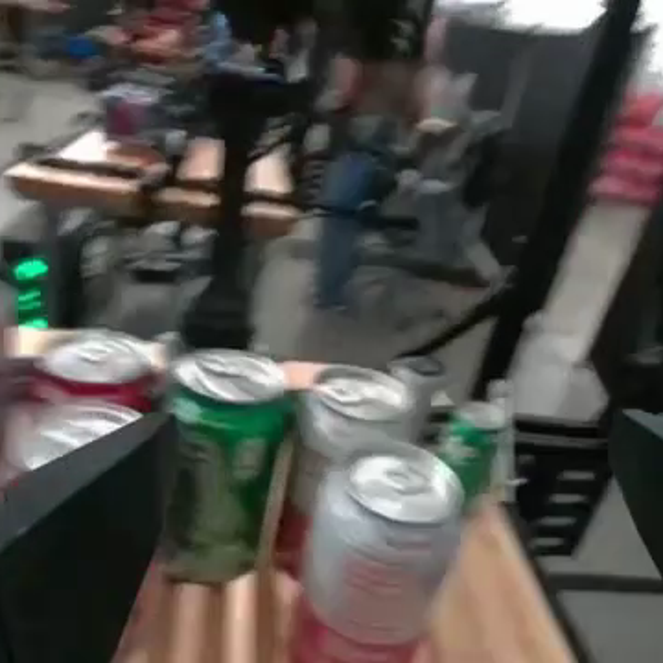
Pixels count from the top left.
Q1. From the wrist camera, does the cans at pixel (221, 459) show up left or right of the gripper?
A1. Left.

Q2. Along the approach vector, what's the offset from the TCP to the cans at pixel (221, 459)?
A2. 15.5 centimetres.

